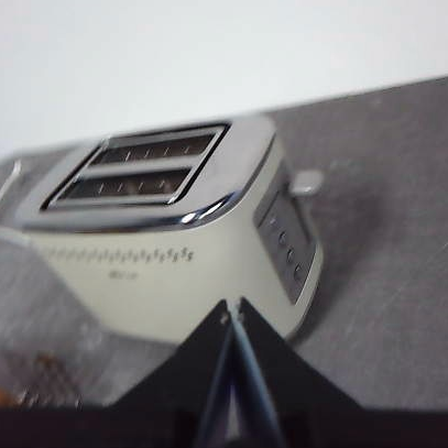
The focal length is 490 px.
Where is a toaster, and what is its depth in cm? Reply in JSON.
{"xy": [160, 224], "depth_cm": 36.5}
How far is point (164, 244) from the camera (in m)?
0.375
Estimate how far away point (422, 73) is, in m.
0.725
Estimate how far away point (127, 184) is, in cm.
44.1
